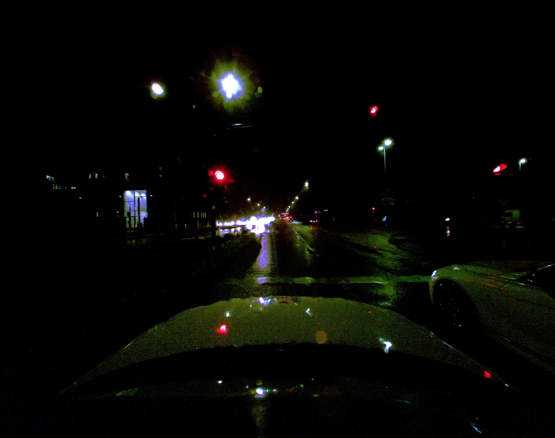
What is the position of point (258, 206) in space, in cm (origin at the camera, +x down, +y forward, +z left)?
(-231, 4229, 467)

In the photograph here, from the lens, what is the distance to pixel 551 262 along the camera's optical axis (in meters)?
1.92

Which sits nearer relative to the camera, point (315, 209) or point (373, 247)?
point (373, 247)

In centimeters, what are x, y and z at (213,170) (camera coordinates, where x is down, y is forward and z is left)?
(-197, 884, 289)

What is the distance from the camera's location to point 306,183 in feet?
176

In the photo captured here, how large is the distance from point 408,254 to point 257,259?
235 inches

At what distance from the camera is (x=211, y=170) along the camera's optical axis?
28.9 feet

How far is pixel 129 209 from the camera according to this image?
27187 millimetres

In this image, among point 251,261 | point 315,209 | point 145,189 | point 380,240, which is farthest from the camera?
point 315,209

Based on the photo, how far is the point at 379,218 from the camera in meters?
47.0

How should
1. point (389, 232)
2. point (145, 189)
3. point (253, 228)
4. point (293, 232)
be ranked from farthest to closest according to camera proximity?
point (145, 189), point (293, 232), point (389, 232), point (253, 228)

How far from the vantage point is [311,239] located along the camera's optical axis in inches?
566

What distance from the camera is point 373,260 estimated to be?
7458 millimetres

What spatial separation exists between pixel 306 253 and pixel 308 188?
51142mm

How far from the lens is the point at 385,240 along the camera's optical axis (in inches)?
507

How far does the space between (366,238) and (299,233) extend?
6.12 metres

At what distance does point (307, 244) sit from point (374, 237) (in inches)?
222

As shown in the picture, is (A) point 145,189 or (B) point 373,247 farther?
(A) point 145,189

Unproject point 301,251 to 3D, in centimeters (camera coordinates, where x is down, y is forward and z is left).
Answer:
(153, 953, -91)

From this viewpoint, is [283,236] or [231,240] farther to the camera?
[283,236]

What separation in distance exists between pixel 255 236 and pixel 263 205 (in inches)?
1080

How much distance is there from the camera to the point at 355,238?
14658 mm

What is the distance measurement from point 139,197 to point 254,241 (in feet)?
78.5
